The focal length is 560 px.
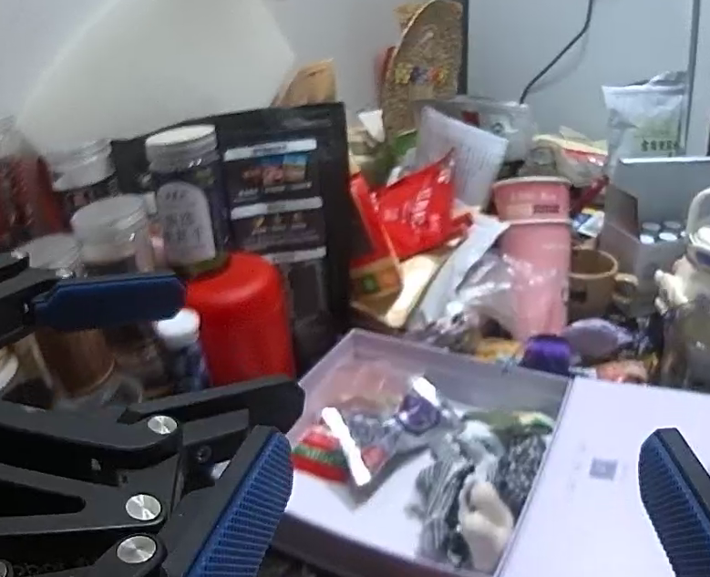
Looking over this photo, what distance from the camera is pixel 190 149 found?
1.357 feet

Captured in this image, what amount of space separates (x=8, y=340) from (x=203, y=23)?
532 millimetres

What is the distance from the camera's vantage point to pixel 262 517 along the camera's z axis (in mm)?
106

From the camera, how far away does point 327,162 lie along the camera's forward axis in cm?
51.6

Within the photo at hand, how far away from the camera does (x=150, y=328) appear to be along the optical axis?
417 mm

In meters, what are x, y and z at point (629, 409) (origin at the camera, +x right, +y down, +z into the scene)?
(0.215, 0.099, 0.401)

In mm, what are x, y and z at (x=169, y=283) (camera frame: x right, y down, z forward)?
(-71, -2, 204)

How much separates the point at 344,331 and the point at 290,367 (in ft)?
0.333

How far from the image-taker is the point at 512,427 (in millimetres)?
427

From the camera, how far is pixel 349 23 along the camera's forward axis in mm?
857

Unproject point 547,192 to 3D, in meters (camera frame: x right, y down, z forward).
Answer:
(0.194, -0.099, 0.543)

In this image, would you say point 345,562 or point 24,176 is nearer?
point 345,562

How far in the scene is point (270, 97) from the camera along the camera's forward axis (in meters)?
0.700

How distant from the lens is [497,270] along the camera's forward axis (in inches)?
20.17

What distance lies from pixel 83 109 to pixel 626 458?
1.851 ft

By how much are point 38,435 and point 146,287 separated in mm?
98

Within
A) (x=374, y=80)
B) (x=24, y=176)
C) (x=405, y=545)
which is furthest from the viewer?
(x=374, y=80)

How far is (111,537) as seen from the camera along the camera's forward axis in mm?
92

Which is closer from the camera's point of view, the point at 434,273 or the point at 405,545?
the point at 405,545

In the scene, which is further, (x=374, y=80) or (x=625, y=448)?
(x=374, y=80)

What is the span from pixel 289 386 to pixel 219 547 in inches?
2.67

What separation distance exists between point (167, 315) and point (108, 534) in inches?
4.87

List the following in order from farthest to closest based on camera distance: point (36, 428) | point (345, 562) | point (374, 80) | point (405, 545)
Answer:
point (374, 80) → point (405, 545) → point (345, 562) → point (36, 428)
